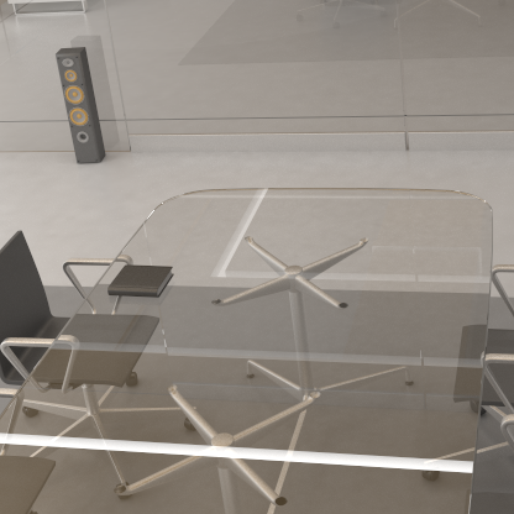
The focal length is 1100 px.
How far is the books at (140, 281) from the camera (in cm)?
378.1
